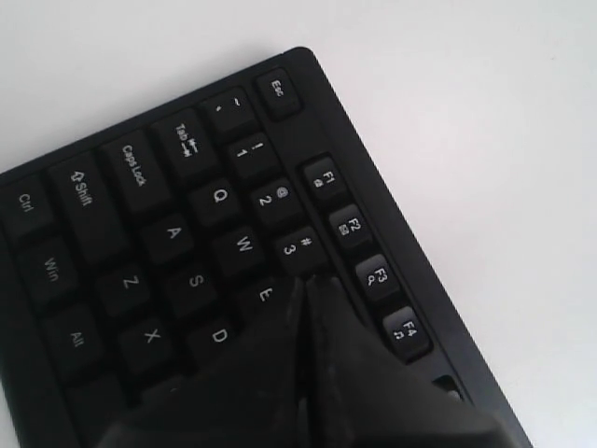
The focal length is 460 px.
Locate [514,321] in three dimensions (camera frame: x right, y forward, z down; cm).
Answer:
(8.1, 17.5, 4.4)

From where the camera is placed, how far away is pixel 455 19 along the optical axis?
0.669ft

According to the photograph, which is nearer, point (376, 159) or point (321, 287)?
point (321, 287)

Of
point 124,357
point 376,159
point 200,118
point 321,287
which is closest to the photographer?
point 321,287

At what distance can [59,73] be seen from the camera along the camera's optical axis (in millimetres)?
187

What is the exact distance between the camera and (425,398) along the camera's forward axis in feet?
0.206

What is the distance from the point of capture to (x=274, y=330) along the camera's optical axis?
0.087 metres

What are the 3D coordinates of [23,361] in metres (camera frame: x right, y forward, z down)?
(-0.088, 0.149, 0.050)

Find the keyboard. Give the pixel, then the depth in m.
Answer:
(168, 244), 0.154 m

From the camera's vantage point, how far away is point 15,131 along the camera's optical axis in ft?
0.590

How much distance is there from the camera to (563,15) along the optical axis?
208 millimetres

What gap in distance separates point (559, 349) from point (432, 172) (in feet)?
0.265

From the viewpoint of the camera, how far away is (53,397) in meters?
0.146

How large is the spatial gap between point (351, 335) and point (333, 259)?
0.071 m

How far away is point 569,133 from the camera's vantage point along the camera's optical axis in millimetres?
194

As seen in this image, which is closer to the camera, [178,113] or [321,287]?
[321,287]

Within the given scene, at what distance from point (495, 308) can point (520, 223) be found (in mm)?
35

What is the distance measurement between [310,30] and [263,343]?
154mm
